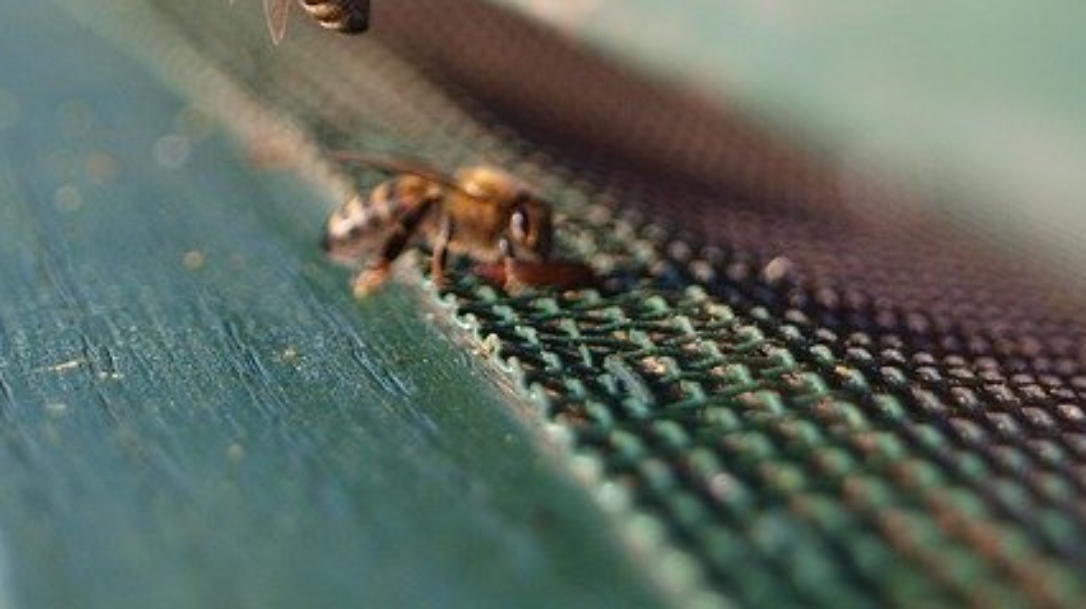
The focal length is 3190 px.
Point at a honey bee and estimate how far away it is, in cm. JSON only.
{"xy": [449, 225], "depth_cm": 16.1}
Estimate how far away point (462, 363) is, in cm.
14.6
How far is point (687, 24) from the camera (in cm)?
13.4
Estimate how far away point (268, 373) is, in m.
0.14
